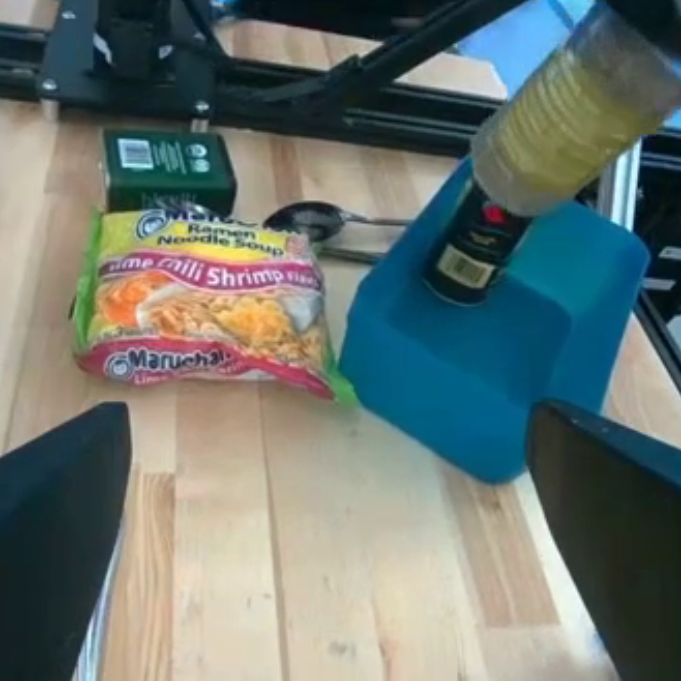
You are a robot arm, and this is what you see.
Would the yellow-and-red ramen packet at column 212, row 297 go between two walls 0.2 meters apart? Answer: yes
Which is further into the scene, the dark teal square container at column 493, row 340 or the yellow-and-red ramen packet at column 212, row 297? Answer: the dark teal square container
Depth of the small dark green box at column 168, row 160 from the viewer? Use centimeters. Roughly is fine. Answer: 43 centimeters
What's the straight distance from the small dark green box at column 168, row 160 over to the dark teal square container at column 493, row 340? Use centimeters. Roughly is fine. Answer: 24 centimeters
